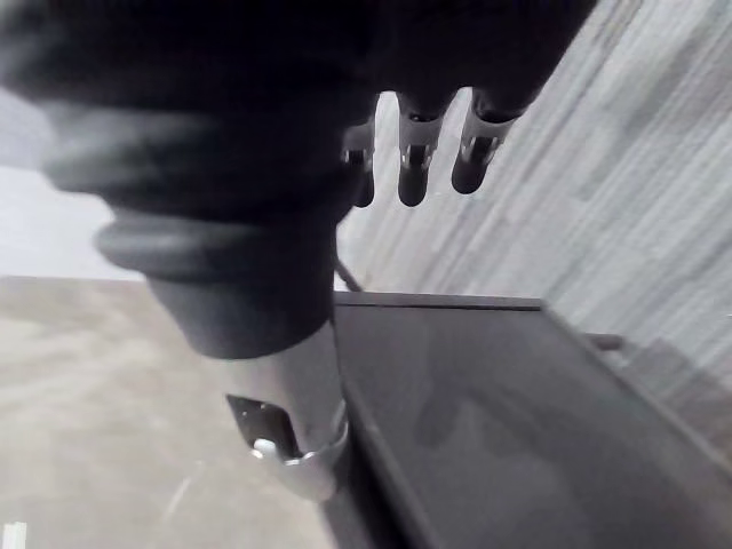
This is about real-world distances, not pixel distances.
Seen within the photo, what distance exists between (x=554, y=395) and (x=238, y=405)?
0.159 m

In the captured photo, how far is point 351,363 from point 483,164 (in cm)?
10.5

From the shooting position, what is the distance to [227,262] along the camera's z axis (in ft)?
0.179

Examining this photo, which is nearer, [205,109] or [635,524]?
[205,109]

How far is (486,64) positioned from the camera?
6.7cm

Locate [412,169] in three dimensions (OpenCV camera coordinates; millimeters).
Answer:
(25, -54, 159)

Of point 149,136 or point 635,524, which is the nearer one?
point 149,136

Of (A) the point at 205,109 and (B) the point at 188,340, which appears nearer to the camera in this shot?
(A) the point at 205,109

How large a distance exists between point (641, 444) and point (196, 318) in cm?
20.7

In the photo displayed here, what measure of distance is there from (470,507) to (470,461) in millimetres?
16

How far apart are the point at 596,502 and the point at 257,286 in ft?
0.468

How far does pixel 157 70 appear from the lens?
0.039m

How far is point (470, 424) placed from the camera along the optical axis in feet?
0.428

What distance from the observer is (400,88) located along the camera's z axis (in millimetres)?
68

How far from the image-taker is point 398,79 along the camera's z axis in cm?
6.3

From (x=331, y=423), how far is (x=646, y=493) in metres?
0.141

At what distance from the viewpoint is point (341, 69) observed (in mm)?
46

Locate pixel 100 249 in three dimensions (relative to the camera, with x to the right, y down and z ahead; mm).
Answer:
(-44, -6, 58)

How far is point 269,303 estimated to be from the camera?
2.38 inches

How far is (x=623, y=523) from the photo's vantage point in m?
0.118

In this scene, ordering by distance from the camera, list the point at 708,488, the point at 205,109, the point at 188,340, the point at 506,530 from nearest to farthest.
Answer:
the point at 205,109 < the point at 188,340 < the point at 506,530 < the point at 708,488

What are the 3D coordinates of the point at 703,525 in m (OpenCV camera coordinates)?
(0.140, 0.096, 0.132)

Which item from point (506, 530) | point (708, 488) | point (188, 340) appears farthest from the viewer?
point (708, 488)
